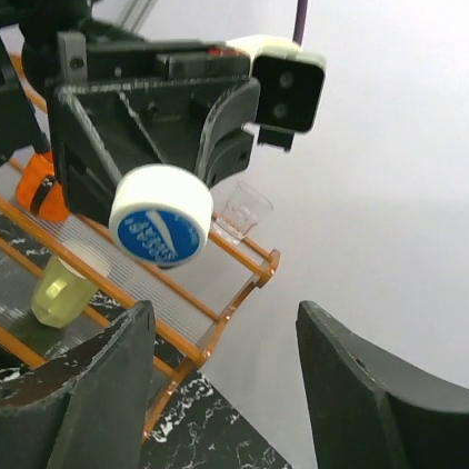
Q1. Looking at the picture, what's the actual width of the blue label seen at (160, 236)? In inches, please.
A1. 0.9 in or so.

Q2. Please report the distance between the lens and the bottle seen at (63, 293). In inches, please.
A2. Somewhere near 24.0 in.

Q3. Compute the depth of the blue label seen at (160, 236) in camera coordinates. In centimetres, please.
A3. Depth: 12.6 cm.

